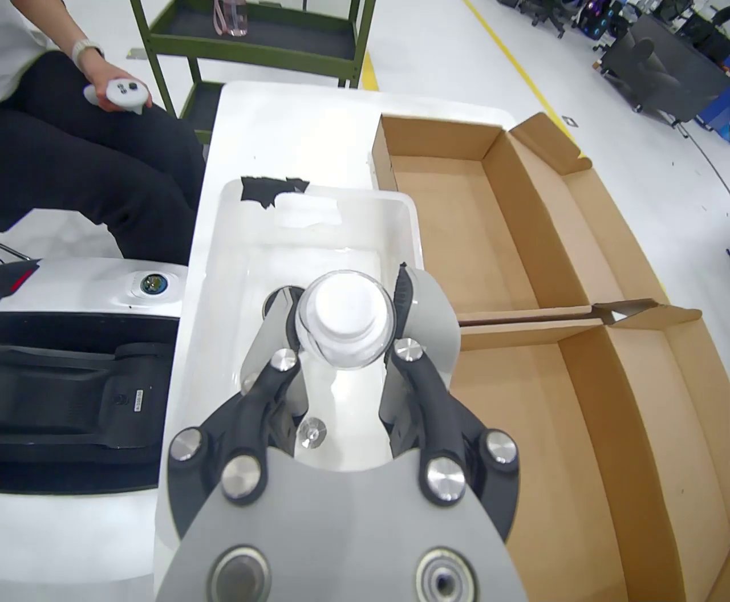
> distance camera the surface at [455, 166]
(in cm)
The depth is 46.4 centimetres.
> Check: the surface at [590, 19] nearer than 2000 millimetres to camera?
no
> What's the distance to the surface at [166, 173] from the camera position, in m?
Looks like 0.578 metres.
